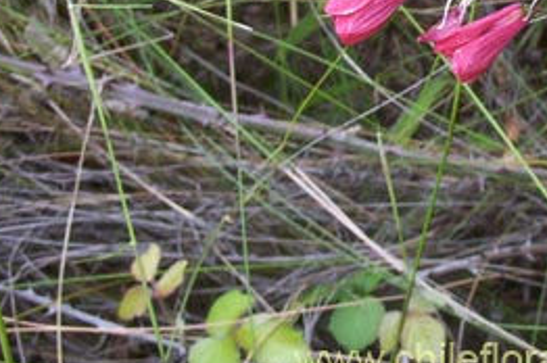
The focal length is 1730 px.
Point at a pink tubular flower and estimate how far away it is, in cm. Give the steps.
Position in the image: (477, 40)
Edge pixels: (437, 53), (525, 19)
Span in the image = √((525 - 437)² + (53 - 19)²) = 94 px
Physical span ≈ 2.3 cm
Distance from the camera = focal length · physical span / span in the image = 1730 · 2.3 / 94 = 42.3 cm
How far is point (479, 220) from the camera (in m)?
0.654
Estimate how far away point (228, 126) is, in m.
0.629
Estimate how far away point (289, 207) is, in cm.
64.1
